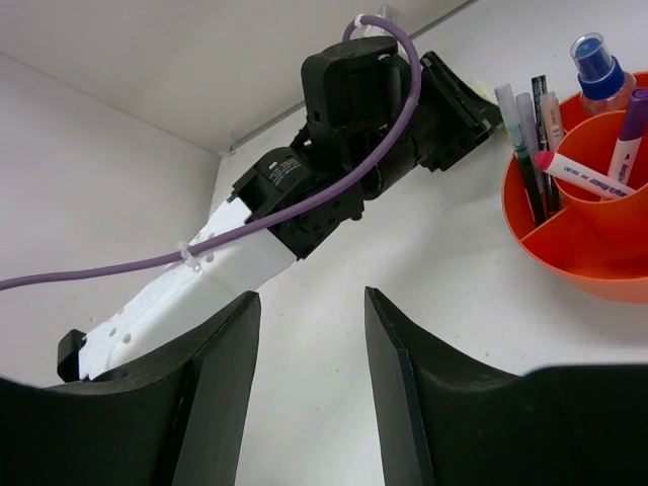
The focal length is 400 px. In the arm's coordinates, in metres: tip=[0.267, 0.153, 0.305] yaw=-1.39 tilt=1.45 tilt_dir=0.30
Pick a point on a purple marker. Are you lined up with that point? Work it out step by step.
Purple marker: pixel (624, 162)
Where the gripper would land if lowered straight down: (572, 391)
Error right in the image: about 0.099 m
Error up in the image: about 0.117 m
Image right, in the arm's axes = (cos(yaw), sin(yaw)) = (cos(-1.39), sin(-1.39)) = (0.180, -0.984)
Image up, in the arm's axes = (-sin(yaw), cos(yaw)) = (0.984, 0.180)
Move = error right * image right + error up * image up = 0.099 * (0.180, -0.984) + 0.117 * (0.984, 0.180) = (0.133, -0.076) m
Goal = tip + move = (0.267, 0.153) + (0.133, -0.076) = (0.400, 0.077) m
Length of the move = sqrt(0.133^2 + (-0.076)^2) = 0.153 m
Lined up (within 0.02 m)? 0.153 >= 0.02, so no
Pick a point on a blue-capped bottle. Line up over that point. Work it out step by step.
Blue-capped bottle: pixel (605, 85)
Where the gripper would land if lowered straight down: (572, 391)
Error right in the image: about 0.108 m
Error up in the image: about 0.152 m
Image right, in the arm's axes = (cos(yaw), sin(yaw)) = (cos(-1.39), sin(-1.39)) = (0.180, -0.984)
Image up, in the arm's axes = (-sin(yaw), cos(yaw)) = (0.984, 0.180)
Move = error right * image right + error up * image up = 0.108 * (0.180, -0.984) + 0.152 * (0.984, 0.180) = (0.169, -0.079) m
Goal = tip + move = (0.267, 0.153) + (0.169, -0.079) = (0.436, 0.074) m
Length of the move = sqrt(0.169^2 + (-0.079)^2) = 0.187 m
Already lined up (within 0.02 m)? 0.187 >= 0.02, so no
